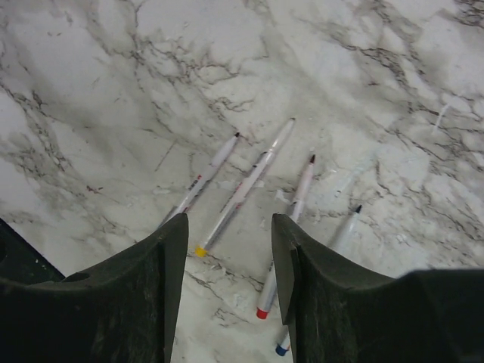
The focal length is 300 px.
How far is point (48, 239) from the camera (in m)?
0.252
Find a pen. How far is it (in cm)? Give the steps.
Location: (268, 156)
Endpoints: (197, 255), (293, 119)
Size in the image = sqrt((293 - 197)^2 + (255 - 119)^2) = 166 px
Real size: about 13.0 cm
Depth = focal length * real size / size in the image = 300 * 13.0 / 166 = 23.5 cm
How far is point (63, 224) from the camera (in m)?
0.250
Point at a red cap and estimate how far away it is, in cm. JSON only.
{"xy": [261, 314], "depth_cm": 23.9}
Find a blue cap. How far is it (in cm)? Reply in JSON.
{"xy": [280, 349], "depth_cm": 24.1}
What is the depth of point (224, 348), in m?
0.247
